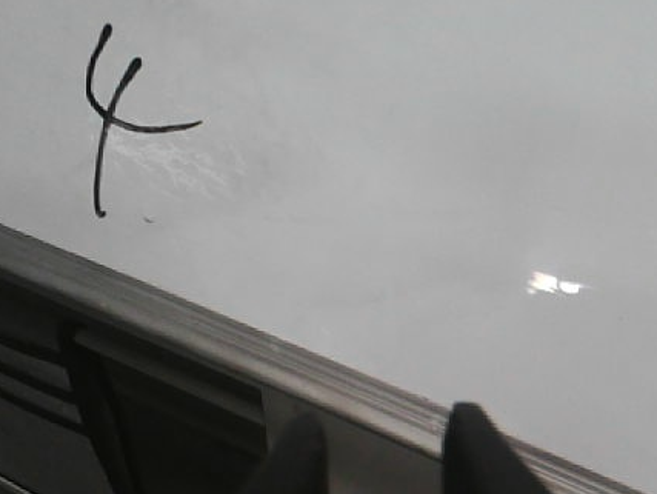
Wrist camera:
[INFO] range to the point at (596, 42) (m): 0.27
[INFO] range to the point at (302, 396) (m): 0.31
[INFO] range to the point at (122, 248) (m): 0.35
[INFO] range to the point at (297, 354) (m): 0.31
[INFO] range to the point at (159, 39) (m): 0.34
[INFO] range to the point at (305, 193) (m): 0.31
